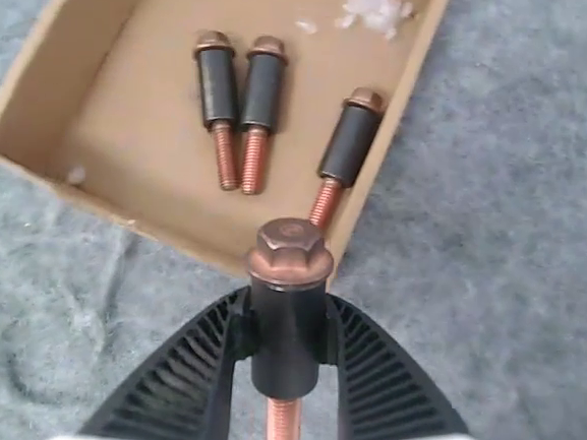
more distant: the point at 325,86 or the point at 354,202 ... the point at 325,86
greater camera distance (the point at 261,255, the point at 332,405) ... the point at 332,405
measured distance the point at 127,316 to the point at 62,393 ... 4.3 centimeters
